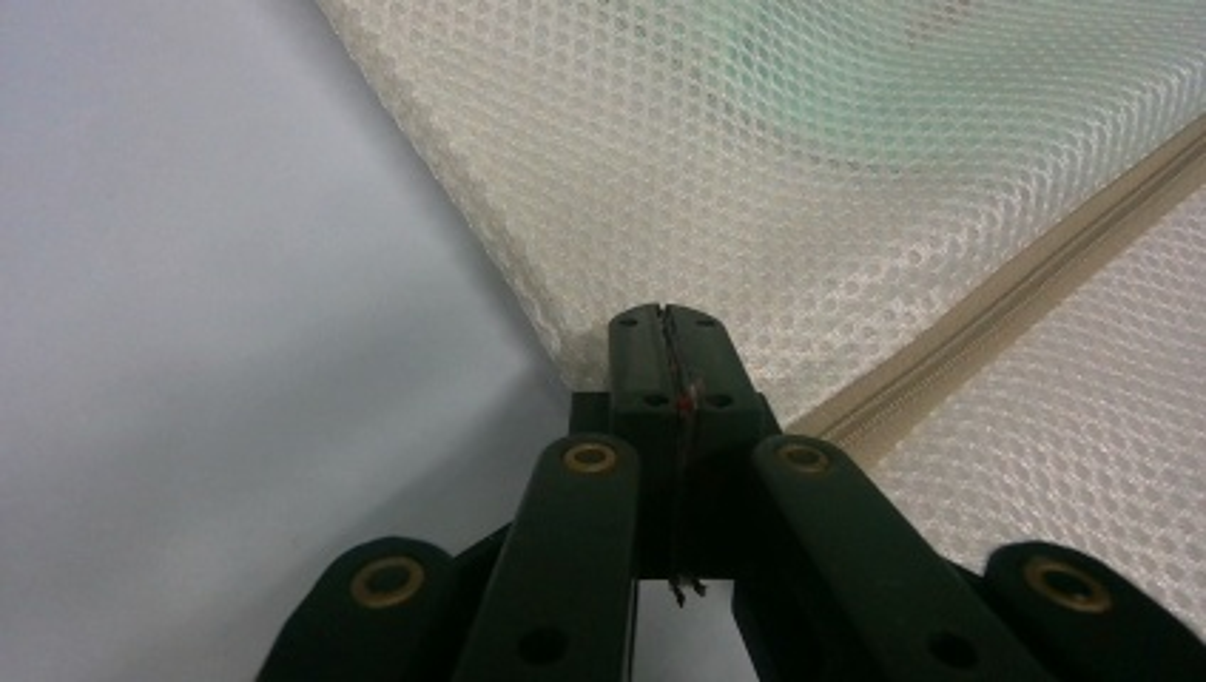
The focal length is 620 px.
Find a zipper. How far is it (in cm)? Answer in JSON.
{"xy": [877, 407], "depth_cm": 10.6}
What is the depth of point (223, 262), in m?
0.114
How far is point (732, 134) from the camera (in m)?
0.130
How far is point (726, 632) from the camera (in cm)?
8.9
